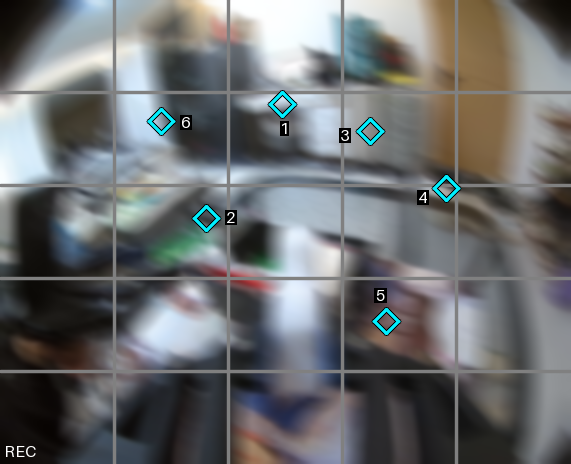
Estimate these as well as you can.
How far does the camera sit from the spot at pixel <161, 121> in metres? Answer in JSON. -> {"estimate_m": 2.232}
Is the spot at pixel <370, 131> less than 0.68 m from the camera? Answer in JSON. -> {"estimate": false}
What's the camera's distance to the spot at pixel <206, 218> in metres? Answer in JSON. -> {"estimate_m": 0.488}
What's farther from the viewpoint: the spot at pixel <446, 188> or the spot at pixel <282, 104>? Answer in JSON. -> {"estimate": "spot at pixel <282, 104>"}
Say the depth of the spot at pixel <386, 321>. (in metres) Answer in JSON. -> {"estimate_m": 0.237}
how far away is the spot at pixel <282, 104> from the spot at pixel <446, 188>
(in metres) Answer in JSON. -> {"estimate_m": 1.517}
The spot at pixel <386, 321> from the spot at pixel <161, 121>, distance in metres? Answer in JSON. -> {"estimate_m": 3.358}
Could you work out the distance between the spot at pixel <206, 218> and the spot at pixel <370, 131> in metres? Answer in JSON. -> {"estimate_m": 1.575}
